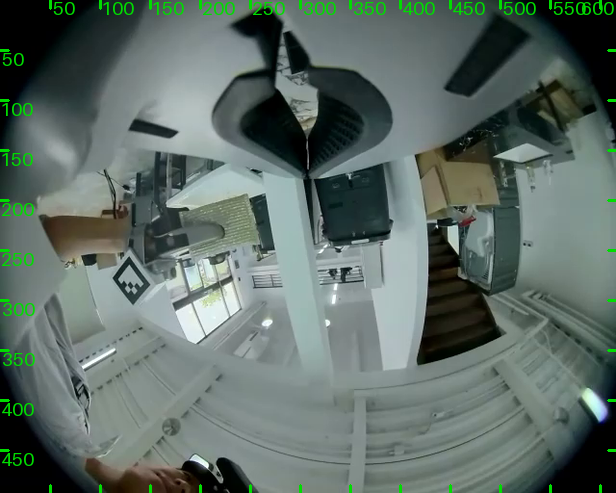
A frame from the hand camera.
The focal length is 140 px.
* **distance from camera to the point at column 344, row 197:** 1.1 m
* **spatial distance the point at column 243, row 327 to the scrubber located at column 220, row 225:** 6.9 m
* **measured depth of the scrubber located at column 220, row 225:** 0.2 m
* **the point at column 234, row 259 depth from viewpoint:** 6.8 m
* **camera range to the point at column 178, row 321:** 3.9 m
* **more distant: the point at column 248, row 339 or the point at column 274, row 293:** the point at column 274, row 293
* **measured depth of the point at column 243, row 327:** 5.6 m
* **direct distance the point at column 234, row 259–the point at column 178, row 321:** 3.7 m
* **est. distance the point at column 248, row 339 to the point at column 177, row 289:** 3.4 m
